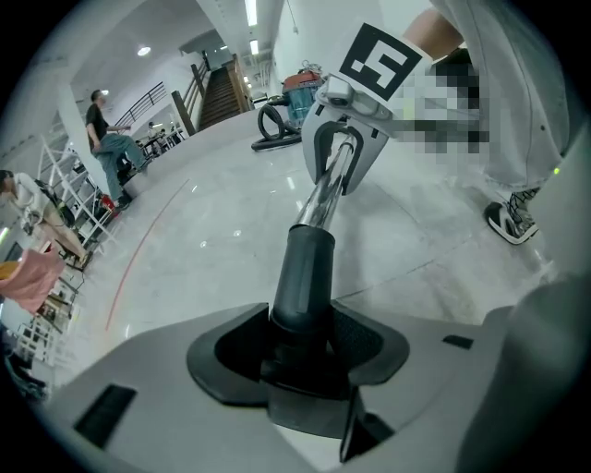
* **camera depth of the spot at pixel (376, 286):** 16.4 centimetres.
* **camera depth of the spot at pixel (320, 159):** 18.5 centimetres.
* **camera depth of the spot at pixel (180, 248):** 29.6 centimetres.
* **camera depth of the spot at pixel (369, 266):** 18.5 centimetres.
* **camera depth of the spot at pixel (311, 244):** 11.5 centimetres.
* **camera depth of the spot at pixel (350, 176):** 18.1 centimetres.
